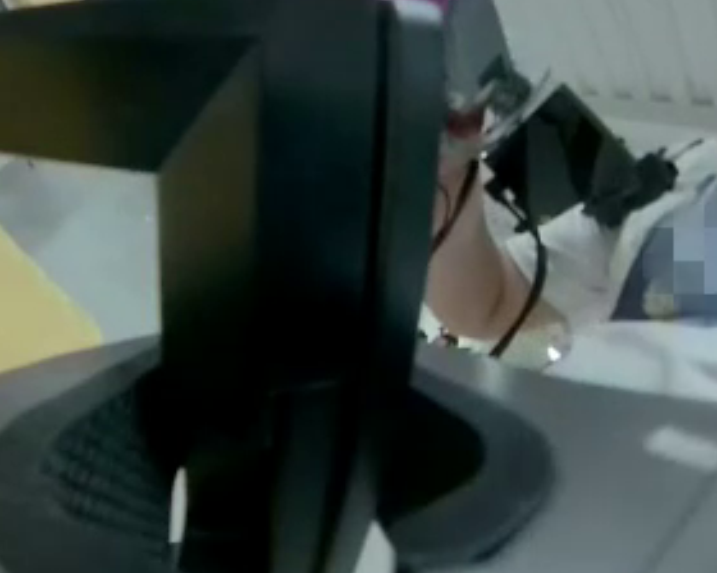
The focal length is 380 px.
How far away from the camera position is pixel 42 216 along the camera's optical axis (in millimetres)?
1272

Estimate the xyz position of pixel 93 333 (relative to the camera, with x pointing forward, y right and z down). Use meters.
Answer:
(0.353, -0.266, 0.066)

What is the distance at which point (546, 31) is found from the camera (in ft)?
6.099

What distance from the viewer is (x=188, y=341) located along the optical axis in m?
0.065

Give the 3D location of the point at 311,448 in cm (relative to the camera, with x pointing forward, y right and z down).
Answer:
(7.7, -0.8, 3.2)

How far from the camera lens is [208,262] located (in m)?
0.058

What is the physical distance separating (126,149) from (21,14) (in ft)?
0.108

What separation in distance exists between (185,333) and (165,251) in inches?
0.60

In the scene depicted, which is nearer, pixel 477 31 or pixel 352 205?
pixel 352 205

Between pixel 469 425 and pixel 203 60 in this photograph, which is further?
pixel 469 425

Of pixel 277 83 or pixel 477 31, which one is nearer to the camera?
pixel 277 83

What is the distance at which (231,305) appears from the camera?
0.062 metres

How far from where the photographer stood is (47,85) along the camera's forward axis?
0.043m

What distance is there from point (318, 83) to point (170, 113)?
0.077ft

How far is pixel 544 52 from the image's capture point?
2.003 m

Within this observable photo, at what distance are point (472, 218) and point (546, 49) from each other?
2.294 meters

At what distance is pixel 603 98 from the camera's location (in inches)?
75.74
